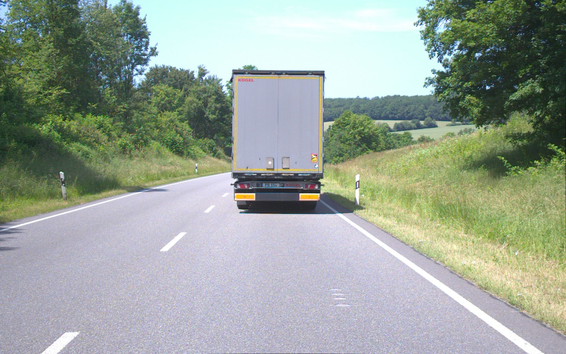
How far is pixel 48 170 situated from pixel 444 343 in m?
38.3

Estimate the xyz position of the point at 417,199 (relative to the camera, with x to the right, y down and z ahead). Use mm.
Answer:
(4203, 812, 31110)

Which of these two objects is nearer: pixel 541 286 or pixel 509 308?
pixel 509 308

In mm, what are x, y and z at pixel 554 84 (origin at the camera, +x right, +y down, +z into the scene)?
(8529, -2747, 31536)

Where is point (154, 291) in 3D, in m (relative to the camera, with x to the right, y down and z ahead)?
(-1.45, 1.34, 11.53)

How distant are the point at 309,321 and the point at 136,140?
71178mm

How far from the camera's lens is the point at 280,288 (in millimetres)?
12024

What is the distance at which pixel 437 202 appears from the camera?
27324 mm

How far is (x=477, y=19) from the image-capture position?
112 feet

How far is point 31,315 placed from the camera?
9827mm

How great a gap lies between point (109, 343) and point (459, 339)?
2970 mm

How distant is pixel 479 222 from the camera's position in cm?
2202

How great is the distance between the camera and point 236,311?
10.1 m

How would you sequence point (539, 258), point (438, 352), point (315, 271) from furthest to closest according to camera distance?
point (539, 258)
point (315, 271)
point (438, 352)

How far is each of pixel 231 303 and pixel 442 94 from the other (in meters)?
32.3

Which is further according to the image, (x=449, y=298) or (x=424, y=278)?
(x=424, y=278)

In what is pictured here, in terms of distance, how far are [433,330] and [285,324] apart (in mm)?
1367

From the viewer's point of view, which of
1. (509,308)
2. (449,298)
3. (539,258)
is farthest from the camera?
(539,258)

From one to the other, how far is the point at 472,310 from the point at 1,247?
9.42 meters

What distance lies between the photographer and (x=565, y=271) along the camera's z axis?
14.7 m

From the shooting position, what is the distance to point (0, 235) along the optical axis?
19.5m

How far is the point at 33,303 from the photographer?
35.0ft

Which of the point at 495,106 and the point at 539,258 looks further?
the point at 495,106
